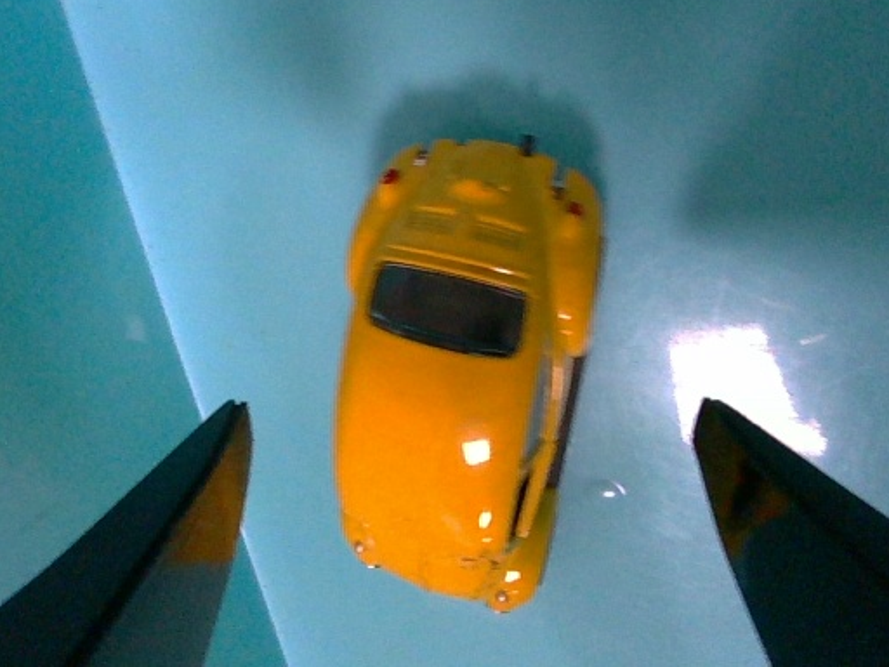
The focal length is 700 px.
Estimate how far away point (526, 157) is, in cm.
12.4
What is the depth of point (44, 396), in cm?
16.5
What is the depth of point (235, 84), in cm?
16.2
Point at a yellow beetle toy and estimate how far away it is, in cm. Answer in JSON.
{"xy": [466, 363], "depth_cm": 11.3}
